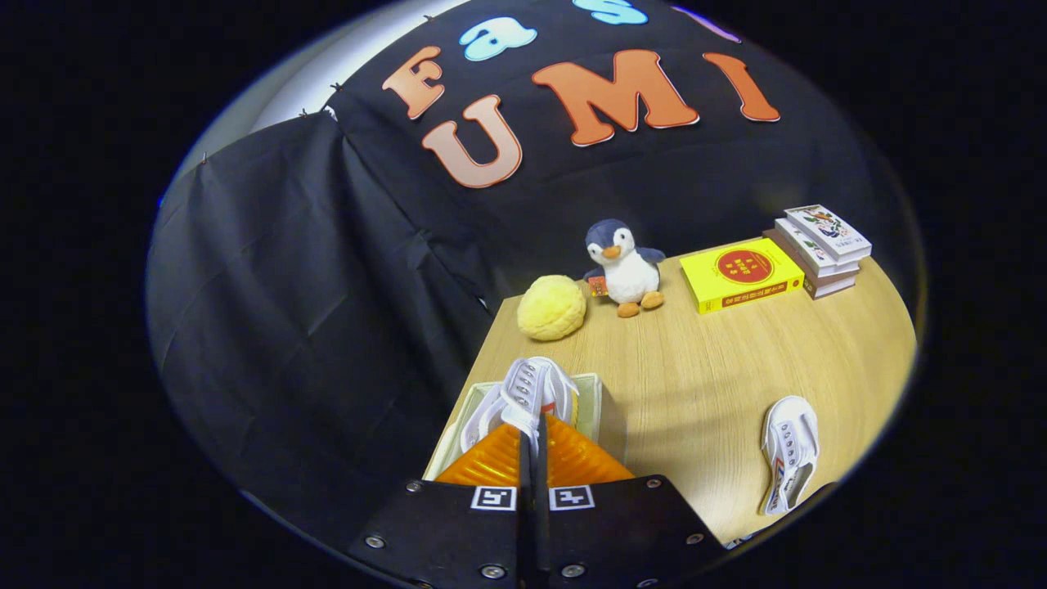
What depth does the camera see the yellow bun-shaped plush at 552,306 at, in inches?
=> Roughly 21.4 inches.
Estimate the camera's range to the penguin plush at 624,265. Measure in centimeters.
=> Roughly 51.3 centimeters.
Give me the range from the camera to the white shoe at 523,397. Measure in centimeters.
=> I'd estimate 14.8 centimeters.
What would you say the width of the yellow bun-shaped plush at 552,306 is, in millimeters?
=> Roughly 142 millimeters.
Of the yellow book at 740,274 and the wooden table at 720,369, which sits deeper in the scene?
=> The yellow book, I'd say.
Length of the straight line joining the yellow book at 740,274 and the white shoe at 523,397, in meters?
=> 0.517 meters or so.
